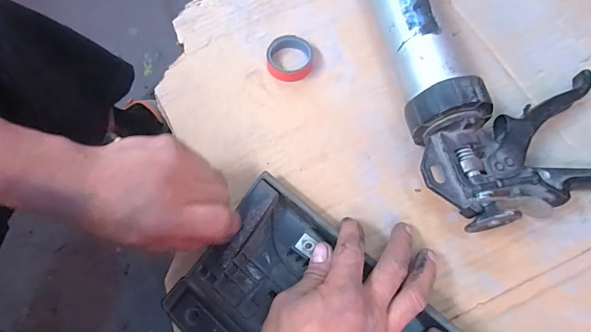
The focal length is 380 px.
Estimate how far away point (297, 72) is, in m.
0.367
